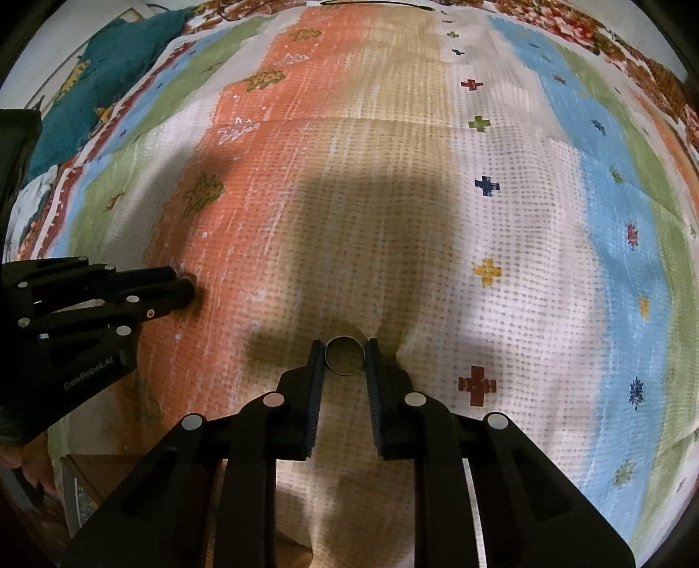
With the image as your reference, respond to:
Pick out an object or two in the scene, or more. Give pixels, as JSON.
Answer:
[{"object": "teal fabric", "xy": [92, 88]}, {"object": "plain silver ring", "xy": [345, 355]}]

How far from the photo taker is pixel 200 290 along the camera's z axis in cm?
14.3

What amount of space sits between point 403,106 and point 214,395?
0.750 ft

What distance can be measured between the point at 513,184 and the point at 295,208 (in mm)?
135

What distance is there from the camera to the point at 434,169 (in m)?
0.15

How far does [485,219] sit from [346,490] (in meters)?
0.16

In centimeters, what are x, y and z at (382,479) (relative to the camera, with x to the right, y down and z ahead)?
(1.6, 9.0, 10.2)

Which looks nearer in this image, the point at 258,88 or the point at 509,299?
the point at 509,299

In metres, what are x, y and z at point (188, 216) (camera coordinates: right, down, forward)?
(-0.114, -0.050, 0.162)

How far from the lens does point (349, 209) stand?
145mm

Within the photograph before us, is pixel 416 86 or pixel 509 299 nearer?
pixel 509 299

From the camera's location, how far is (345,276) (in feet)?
0.44

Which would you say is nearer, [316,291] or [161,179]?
[316,291]

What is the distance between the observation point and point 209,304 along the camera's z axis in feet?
0.46

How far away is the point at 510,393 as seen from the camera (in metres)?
0.10

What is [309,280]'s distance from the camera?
0.14 meters

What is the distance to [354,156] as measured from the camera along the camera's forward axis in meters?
0.16

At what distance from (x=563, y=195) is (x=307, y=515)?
243 millimetres
